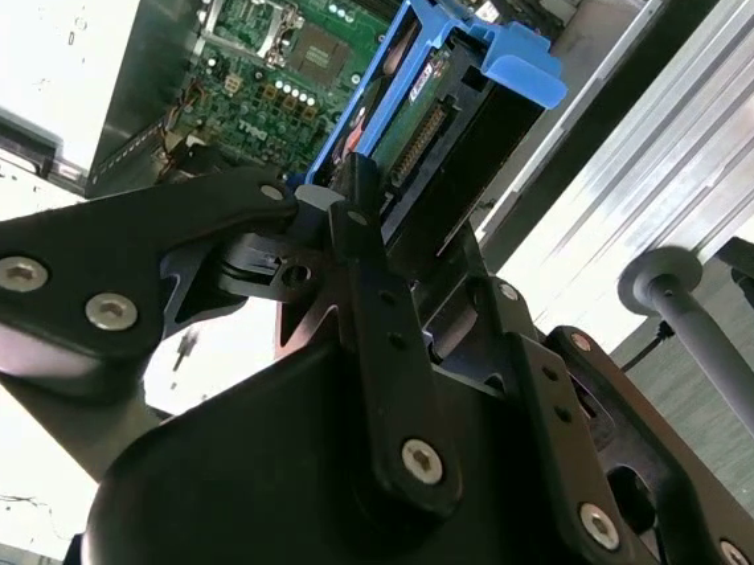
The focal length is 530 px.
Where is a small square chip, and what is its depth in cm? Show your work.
Position in the image: (320, 54)
Edges: (295, 43), (341, 66)
Span in pixels = √((341 − 295)² + (66 − 43)²) = 51 px
Physical span ≈ 4.1 cm
Depth = focal length × physical span / span in pixels = 530 × 4.1 / 51 = 42.6 cm
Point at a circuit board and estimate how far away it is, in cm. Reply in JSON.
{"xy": [267, 109], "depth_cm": 44.7}
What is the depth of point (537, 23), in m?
0.355
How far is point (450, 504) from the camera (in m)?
0.062
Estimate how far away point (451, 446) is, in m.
0.069
